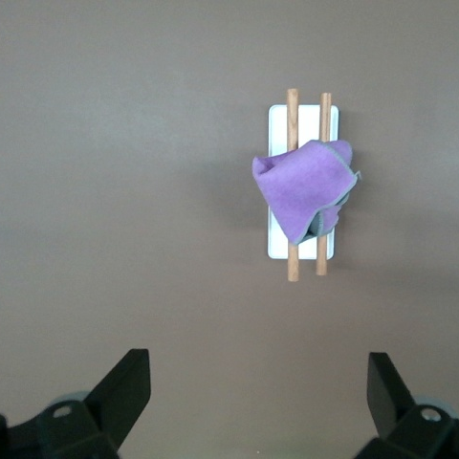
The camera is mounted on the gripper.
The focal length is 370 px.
quick check: the purple cloth seen at (306, 182) left or right of the tool tip right
Suppose you drive the end effector forward by 600 millimetres. Would you still come up short of the purple cloth seen at (306, 182)? Reply YES or NO. NO.
According to the camera on the gripper, do we move up or down to point at the purple cloth seen at (306, 182)? up
